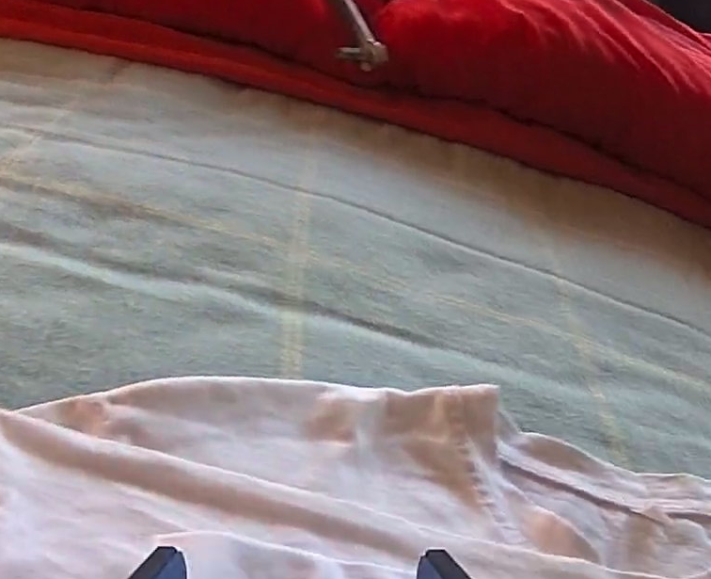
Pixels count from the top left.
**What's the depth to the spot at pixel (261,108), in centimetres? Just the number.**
47.4

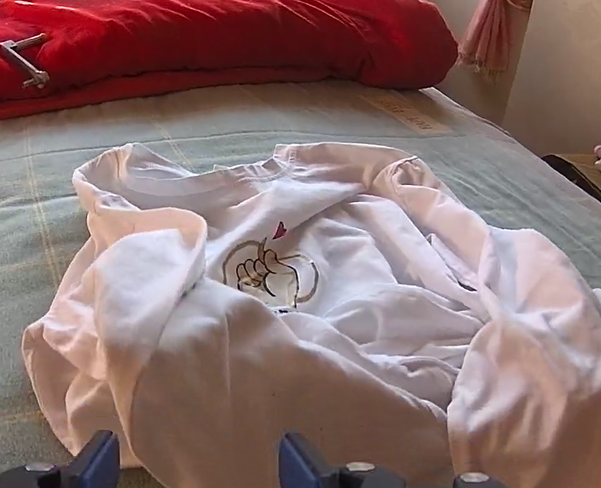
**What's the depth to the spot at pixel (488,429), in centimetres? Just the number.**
20.1

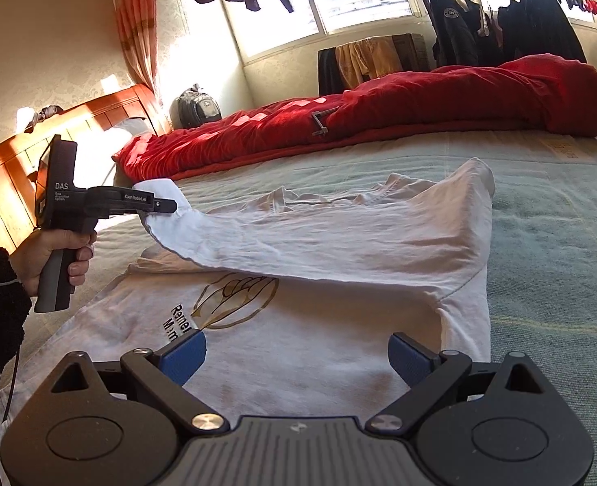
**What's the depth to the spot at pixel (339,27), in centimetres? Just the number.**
197.3

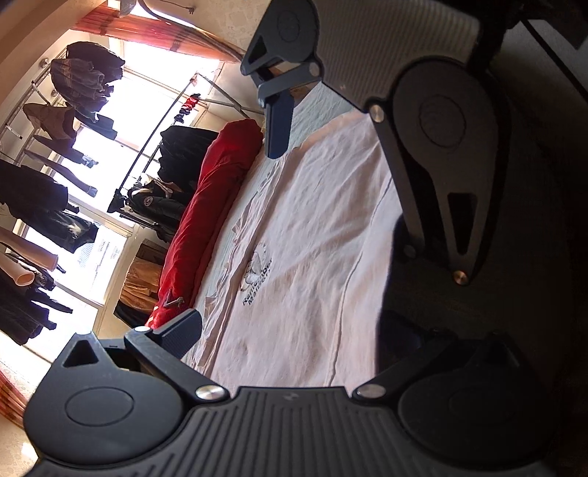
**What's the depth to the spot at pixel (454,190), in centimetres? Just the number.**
7.8

